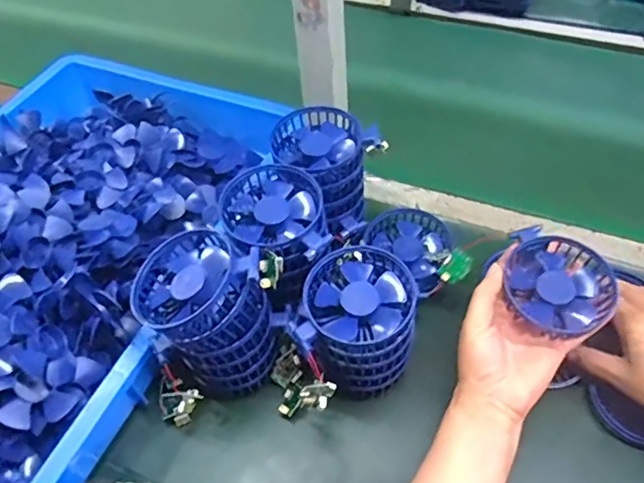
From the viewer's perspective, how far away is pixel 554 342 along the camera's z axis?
0.454 meters

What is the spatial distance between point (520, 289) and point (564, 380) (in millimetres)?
111

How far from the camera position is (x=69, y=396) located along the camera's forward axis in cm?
47.0

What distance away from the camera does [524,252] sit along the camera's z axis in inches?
18.92

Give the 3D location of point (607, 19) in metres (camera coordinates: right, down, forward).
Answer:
(0.477, -0.371, 0.899)

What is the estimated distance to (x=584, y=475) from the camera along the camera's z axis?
0.464 m

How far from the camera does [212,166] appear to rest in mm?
634

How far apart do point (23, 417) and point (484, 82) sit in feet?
2.369

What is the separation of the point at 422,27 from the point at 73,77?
1.757 feet

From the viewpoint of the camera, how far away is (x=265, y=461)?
0.478 metres

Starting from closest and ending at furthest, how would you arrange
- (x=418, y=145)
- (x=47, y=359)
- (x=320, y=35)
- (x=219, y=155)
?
1. (x=47, y=359)
2. (x=320, y=35)
3. (x=219, y=155)
4. (x=418, y=145)

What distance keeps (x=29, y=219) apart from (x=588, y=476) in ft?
1.842

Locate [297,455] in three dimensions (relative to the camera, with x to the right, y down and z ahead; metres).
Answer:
(-0.022, 0.191, 0.480)

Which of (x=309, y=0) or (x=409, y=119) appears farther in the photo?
(x=409, y=119)

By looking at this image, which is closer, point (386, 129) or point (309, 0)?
point (309, 0)

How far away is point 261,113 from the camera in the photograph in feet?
2.155

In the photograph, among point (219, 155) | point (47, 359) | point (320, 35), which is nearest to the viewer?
point (47, 359)

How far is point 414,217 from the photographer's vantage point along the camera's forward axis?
0.585 metres

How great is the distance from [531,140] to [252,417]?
1.674 feet

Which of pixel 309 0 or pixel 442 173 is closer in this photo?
pixel 309 0

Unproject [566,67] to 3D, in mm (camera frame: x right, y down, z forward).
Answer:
(377, -268, 829)

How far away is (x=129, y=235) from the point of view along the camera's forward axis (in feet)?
1.674

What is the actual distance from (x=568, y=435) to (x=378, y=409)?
0.170 meters
